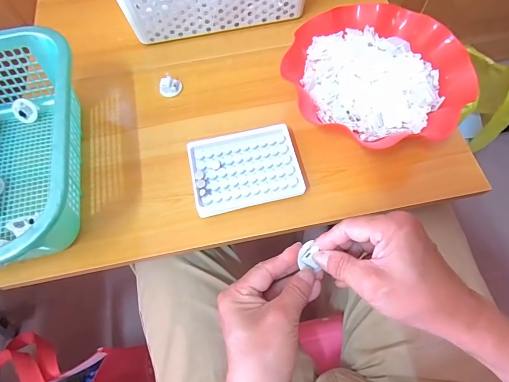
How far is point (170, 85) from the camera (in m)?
0.462
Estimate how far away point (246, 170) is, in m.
0.392
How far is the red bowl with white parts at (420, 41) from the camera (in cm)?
43.4
